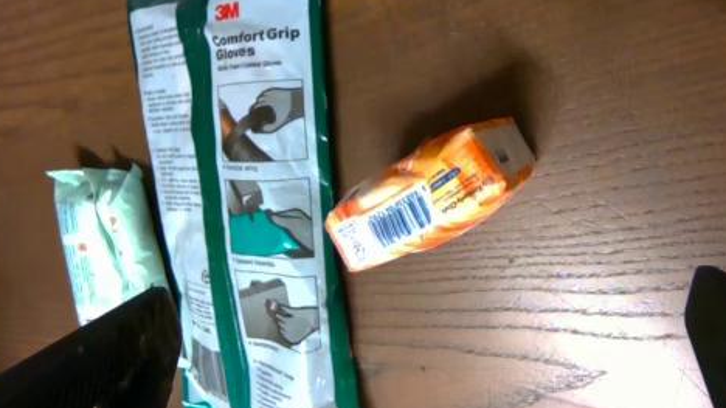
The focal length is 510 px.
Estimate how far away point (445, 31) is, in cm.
21.9
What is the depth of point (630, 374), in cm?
20.6
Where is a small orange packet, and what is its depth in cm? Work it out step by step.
Location: (441, 191)
Opposite edges: (406, 156), (457, 236)
Apparent span = √((457 − 406)² + (236 − 156)²) = 95 px
True span ≈ 3.3 cm
Distance from the camera = focal length × true span / apparent span = 510 × 3.3 / 95 = 17.7 cm
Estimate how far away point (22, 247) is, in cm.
38.0
